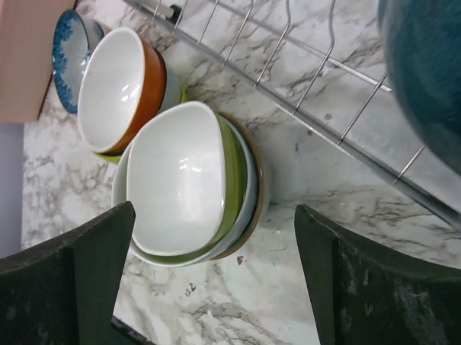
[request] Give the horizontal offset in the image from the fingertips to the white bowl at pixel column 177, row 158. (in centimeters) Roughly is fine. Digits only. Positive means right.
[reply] -3
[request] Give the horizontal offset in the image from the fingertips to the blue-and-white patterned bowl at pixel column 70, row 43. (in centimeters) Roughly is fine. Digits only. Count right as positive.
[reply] -19
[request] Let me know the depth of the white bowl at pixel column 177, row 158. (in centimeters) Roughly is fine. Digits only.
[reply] 25
